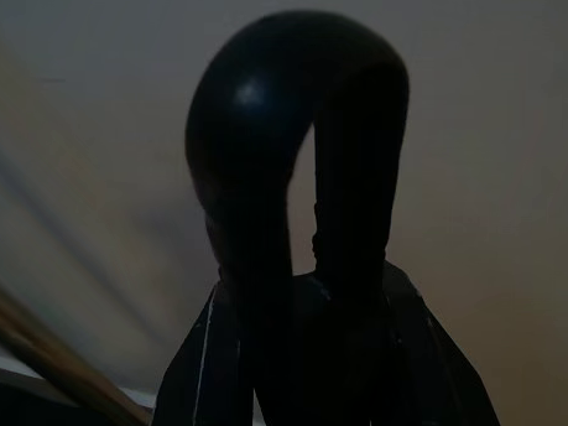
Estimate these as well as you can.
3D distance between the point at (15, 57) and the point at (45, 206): 11 centimeters
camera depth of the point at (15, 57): 24 centimeters
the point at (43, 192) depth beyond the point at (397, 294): 23 centimeters
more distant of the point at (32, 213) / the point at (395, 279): the point at (32, 213)
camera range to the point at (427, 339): 8 centimeters
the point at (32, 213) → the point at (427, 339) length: 32 centimeters
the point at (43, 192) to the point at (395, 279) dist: 29 centimeters
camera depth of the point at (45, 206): 32 centimeters
